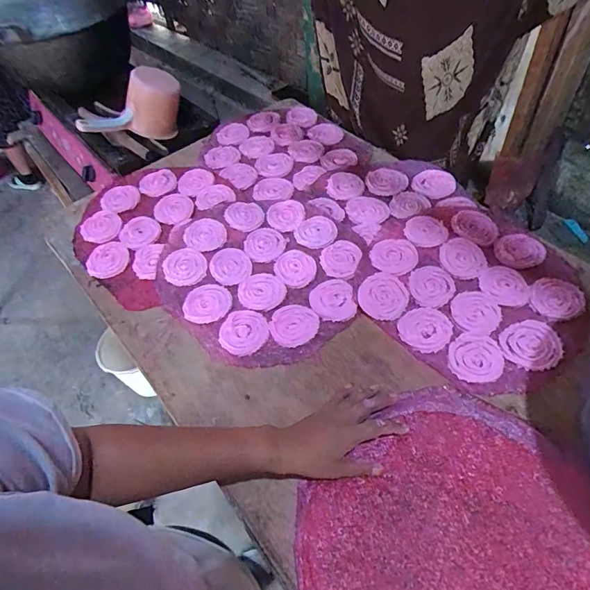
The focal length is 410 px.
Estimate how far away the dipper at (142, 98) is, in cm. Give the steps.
Opposite edges: (76, 120), (177, 120)
Real span ≈ 24.9 cm
Span in the image = 177 − 76 = 101 px
Distance from the camera = focal length × real span ÷ span in the image = 410 × 24.9 ÷ 101 = 101.1 cm
